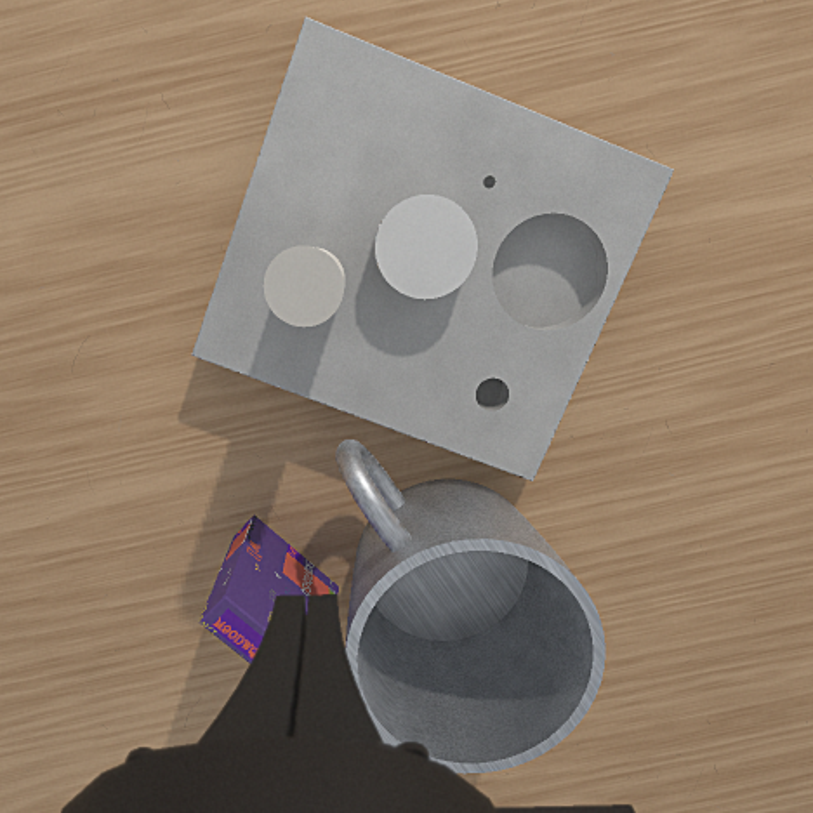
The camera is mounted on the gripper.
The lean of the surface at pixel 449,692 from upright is 3 degrees.
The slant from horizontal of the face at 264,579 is 90 degrees.
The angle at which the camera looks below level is 77 degrees.
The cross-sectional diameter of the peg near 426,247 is 4.1 cm.
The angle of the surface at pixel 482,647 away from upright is 4 degrees.
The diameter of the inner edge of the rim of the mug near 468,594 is 8.9 cm.
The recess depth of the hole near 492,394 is 1.5 cm.
